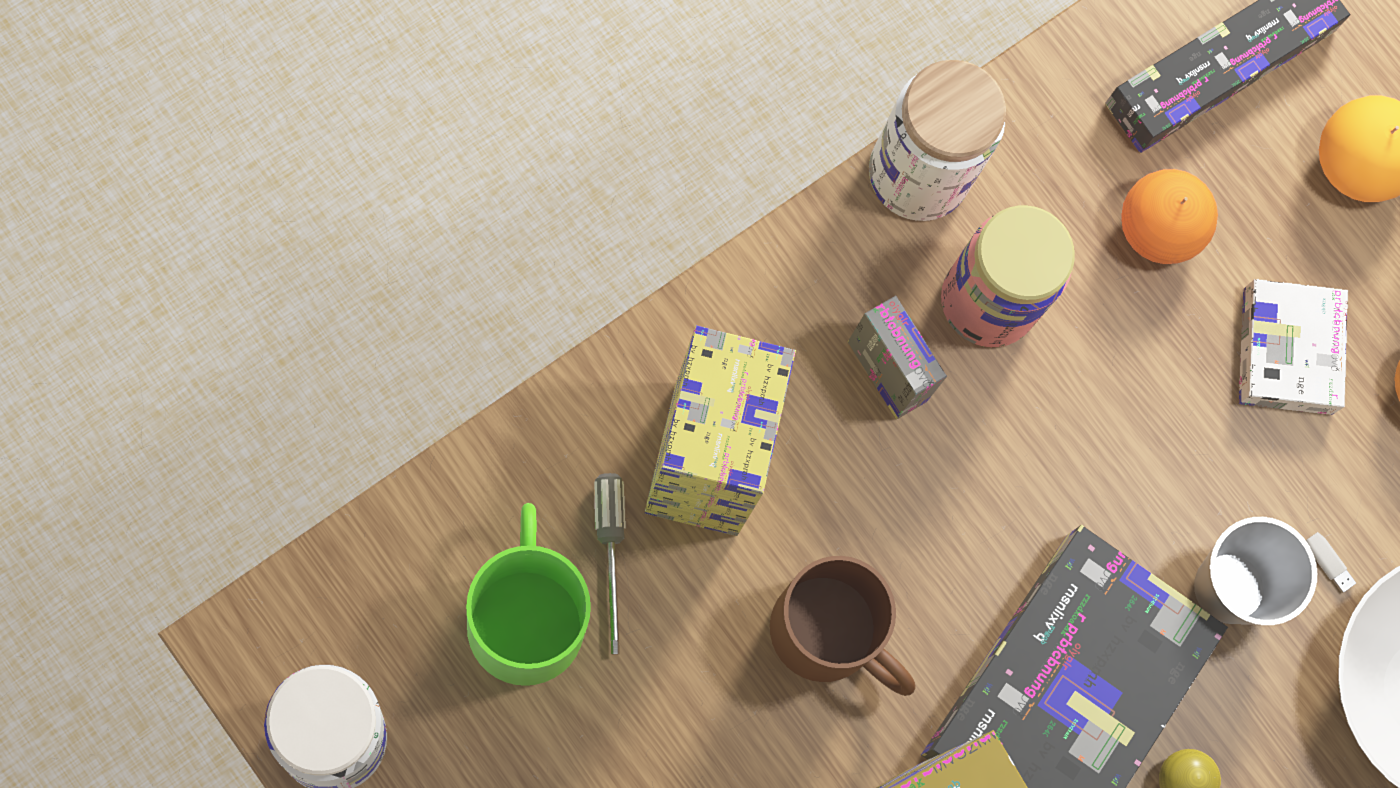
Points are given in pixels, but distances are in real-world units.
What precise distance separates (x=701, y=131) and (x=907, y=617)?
43.61 inches

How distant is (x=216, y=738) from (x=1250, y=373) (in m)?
1.238

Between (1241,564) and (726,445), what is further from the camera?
(1241,564)

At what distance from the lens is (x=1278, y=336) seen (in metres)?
1.741

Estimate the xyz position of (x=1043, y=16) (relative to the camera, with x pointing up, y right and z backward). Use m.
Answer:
(0.441, 0.401, -2.764)

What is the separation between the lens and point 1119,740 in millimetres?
1642

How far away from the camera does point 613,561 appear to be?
1.670 m

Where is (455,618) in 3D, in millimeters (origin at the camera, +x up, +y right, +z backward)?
(-158, -172, -1663)

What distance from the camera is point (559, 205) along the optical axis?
2.655m

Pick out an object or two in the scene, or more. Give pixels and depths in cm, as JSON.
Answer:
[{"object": "jar", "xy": [1008, 276], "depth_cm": 162.9}, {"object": "plug", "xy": [1330, 562], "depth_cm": 172.4}]

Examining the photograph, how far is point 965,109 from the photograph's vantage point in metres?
1.636

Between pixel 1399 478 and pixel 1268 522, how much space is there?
0.514 ft

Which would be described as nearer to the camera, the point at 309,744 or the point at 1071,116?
the point at 309,744

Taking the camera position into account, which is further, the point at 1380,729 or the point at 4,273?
the point at 4,273

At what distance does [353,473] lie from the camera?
2561mm

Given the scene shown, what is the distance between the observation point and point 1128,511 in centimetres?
172.7

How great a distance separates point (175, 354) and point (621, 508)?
1042 mm

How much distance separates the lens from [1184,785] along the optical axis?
5.390 feet
